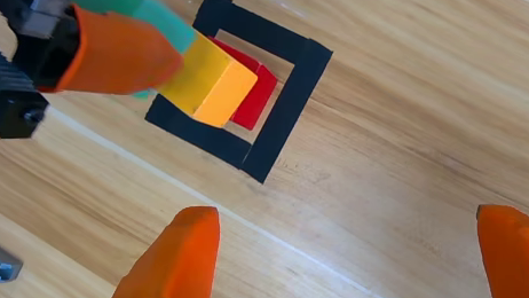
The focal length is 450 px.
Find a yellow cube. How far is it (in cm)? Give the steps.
Position in the image: (212, 84)
Opposite edges: (187, 112), (228, 55)
Apparent size = sqrt((228 - 187)^2 + (112 - 55)^2) = 70 px
Real size: about 3.7 cm
Depth = focal length * real size / apparent size = 450 * 3.7 / 70 = 23.8 cm
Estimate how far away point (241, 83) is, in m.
0.253
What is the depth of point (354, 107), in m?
0.303
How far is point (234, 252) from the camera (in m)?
0.314
